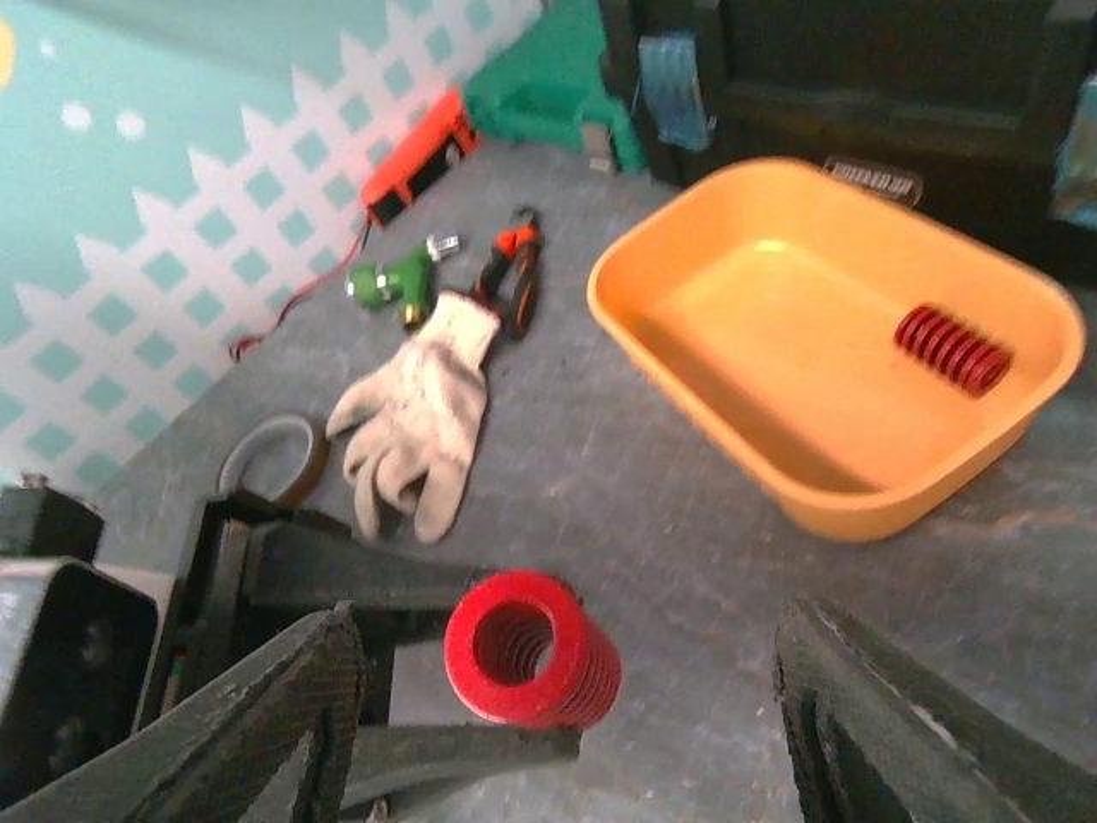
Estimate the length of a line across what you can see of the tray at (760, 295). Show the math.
Physical size ≈ 16.4 cm
Edge pixels: (717, 442), (932, 223)
Size in pixels = sqrt((932 - 717)^2 + (442 - 223)^2) = 307 px
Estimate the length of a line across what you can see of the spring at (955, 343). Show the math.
Physical size ≈ 2.7 cm
Edge pixels: (937, 371), (966, 327)
Size in pixels = sqrt((966 - 937)^2 + (371 - 327)^2) = 53 px
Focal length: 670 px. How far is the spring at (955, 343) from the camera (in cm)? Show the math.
Distance from the camera = focal length * physical size / size in pixels = 670 * 2.7 / 53 = 34.1 cm
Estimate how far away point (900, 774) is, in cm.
6.1
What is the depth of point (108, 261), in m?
0.57
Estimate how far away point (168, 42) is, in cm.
53.7
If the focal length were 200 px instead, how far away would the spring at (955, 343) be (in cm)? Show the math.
Distance from the camera = focal length * physical size / size in pixels = 200 * 2.7 / 53 = 10.2 cm
